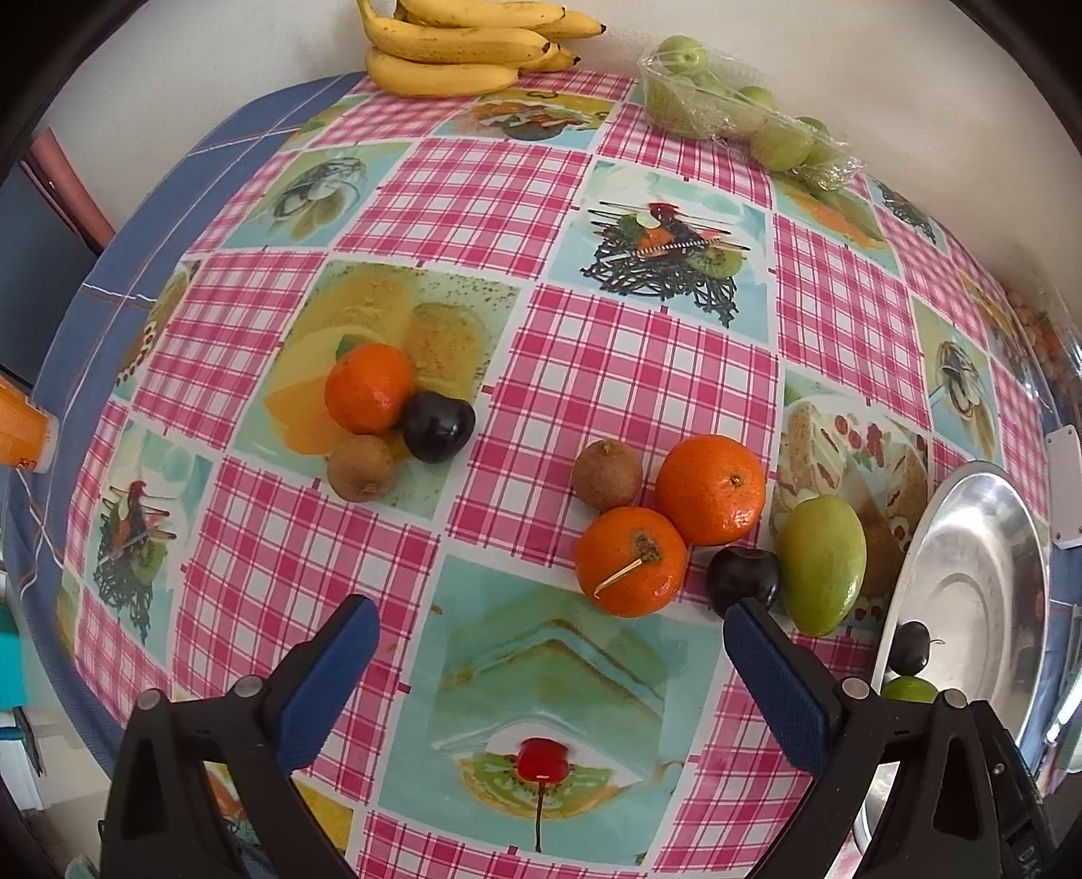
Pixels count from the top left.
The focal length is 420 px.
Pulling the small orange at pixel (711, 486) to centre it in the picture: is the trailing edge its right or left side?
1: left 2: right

2

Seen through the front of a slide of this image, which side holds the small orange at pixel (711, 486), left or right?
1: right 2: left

1

